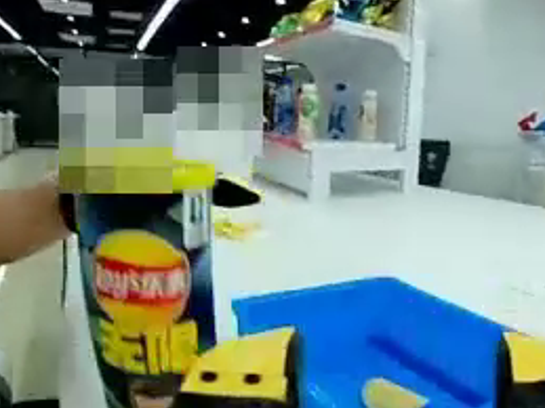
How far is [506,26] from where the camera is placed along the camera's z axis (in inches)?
107.12

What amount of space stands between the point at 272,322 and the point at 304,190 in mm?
941

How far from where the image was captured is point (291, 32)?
158.8cm

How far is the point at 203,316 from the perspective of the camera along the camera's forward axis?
0.644 feet

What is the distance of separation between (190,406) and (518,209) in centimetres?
125.7

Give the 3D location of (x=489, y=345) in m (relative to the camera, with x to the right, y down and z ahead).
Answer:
(0.160, 0.118, 0.307)

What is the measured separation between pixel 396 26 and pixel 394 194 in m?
0.562

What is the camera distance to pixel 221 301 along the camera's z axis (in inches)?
22.01

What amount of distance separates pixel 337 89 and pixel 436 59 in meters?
1.792

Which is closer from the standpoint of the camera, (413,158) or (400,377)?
(400,377)

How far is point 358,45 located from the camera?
1332 millimetres

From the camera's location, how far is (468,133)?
2.795 meters

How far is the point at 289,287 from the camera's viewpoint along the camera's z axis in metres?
0.610

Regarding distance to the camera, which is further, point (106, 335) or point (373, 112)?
point (373, 112)

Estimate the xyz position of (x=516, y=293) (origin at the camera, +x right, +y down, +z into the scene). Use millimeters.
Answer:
(324, 136, 538)

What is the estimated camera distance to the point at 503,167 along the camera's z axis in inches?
109.66

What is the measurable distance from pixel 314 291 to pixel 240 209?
72.5 centimetres

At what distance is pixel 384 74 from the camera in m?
1.411

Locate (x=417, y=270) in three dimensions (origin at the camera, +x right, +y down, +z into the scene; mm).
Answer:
(223, 109, 669)

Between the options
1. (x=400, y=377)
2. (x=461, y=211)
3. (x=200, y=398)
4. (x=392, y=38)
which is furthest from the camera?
(x=392, y=38)

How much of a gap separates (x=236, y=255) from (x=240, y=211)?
350 millimetres

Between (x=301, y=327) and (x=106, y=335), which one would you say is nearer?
(x=106, y=335)

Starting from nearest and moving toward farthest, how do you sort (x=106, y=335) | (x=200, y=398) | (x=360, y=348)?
(x=200, y=398) → (x=106, y=335) → (x=360, y=348)
